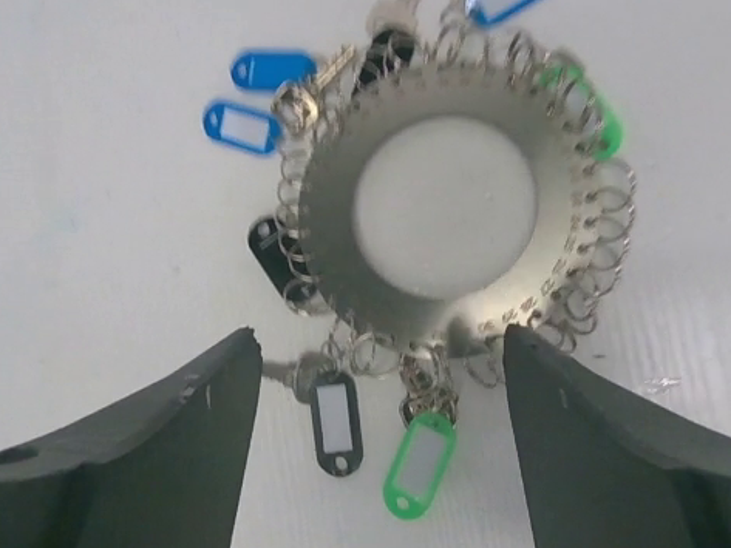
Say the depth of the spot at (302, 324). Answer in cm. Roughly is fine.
About 29 cm
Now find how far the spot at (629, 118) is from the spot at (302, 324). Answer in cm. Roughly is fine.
About 18 cm
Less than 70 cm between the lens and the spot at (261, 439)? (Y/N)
Y
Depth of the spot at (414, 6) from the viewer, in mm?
About 300 mm
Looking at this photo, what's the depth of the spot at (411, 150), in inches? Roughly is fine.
About 11 in
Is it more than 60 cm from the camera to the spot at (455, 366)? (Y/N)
N
